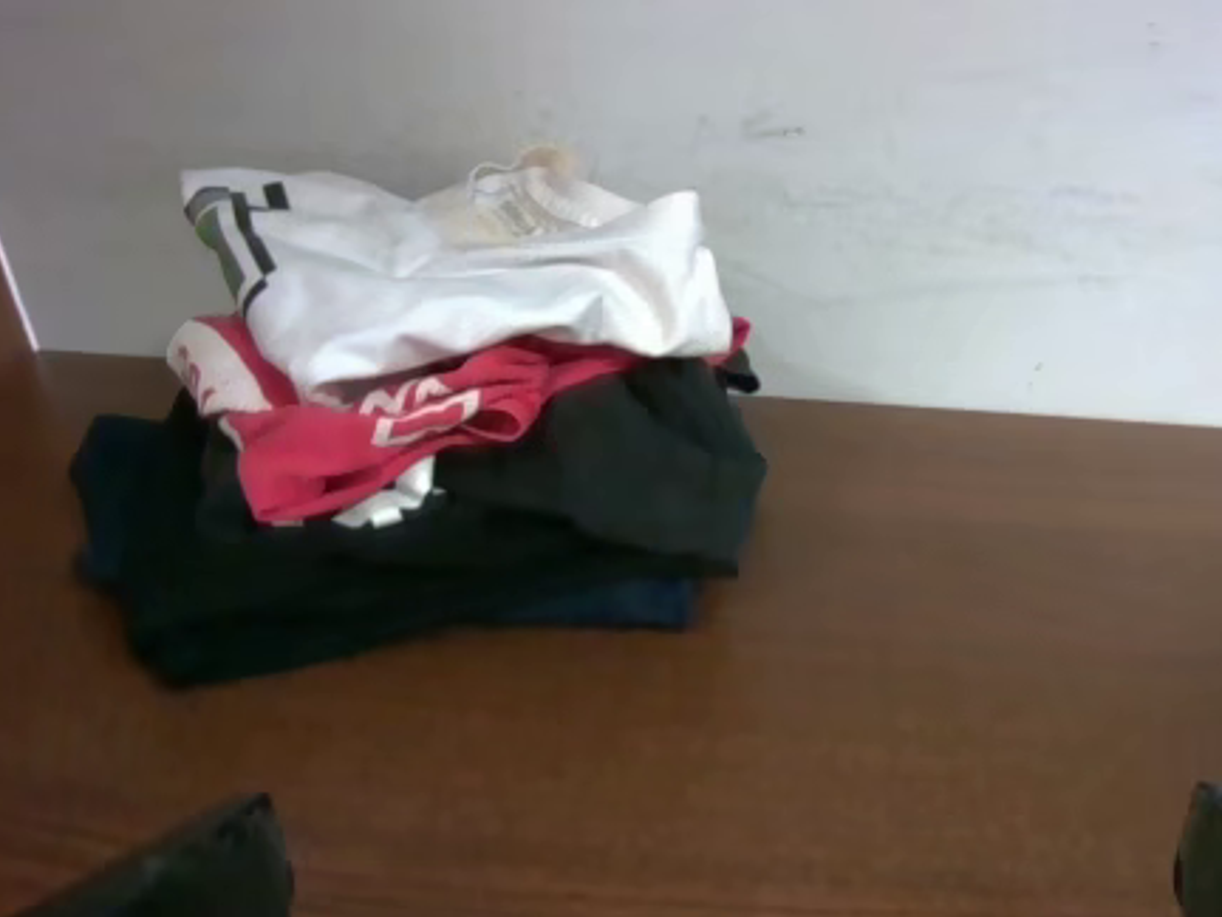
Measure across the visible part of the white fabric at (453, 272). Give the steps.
Physical size ~ 20.0 cm
Edges: (242, 285), (710, 258)
Size in the image = sqrt((710 - 242)**2 + (285 - 258)**2) = 469 px
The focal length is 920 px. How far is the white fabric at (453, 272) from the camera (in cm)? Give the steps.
Distance = focal length * physical size / size in the image = 920 * 20.0 / 469 = 39.2 cm
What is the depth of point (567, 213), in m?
0.454
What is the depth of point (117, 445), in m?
0.437
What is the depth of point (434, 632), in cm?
39.6
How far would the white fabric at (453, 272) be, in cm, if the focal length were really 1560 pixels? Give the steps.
Distance = focal length * physical size / size in the image = 1560 * 20.0 / 469 = 66.5 cm
